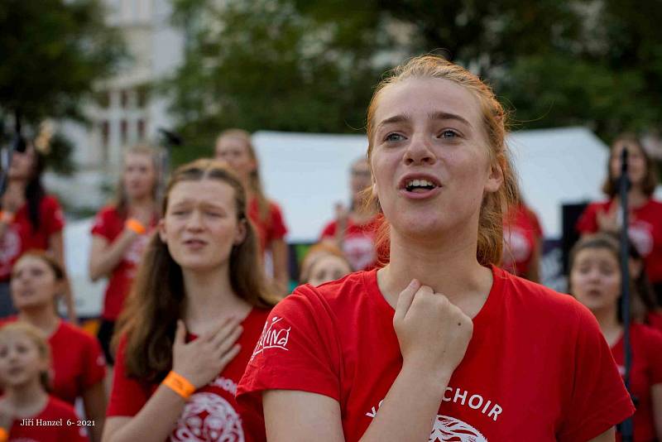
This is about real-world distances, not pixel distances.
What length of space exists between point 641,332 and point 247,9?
55.8 feet

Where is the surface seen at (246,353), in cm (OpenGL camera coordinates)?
(-28, -44, -296)

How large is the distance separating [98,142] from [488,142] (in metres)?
30.2

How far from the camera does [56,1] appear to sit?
59.2ft

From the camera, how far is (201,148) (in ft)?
61.6

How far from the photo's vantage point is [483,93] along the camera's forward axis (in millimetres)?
2137

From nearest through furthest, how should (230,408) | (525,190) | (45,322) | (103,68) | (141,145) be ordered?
(230,408)
(45,322)
(141,145)
(525,190)
(103,68)

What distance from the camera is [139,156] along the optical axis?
5.90 m

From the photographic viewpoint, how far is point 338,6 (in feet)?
65.0

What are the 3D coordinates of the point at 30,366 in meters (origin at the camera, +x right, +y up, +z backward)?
(-1.46, -0.71, -4.33)

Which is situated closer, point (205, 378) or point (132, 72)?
point (205, 378)

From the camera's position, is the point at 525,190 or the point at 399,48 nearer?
the point at 525,190

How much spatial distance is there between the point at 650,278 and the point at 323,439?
4.39 meters

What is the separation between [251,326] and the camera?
3.07 metres

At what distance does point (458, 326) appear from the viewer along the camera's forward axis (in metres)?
1.87

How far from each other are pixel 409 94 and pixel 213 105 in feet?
60.2

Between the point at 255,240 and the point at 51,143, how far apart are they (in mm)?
16816

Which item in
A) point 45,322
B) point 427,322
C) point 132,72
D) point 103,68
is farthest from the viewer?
point 132,72

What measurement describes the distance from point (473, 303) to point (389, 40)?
19336 millimetres

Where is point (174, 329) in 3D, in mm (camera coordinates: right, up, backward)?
(-556, -383, -3158)

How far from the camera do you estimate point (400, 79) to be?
2100 mm

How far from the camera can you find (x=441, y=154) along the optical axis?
6.35 feet

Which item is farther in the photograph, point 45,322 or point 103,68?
point 103,68
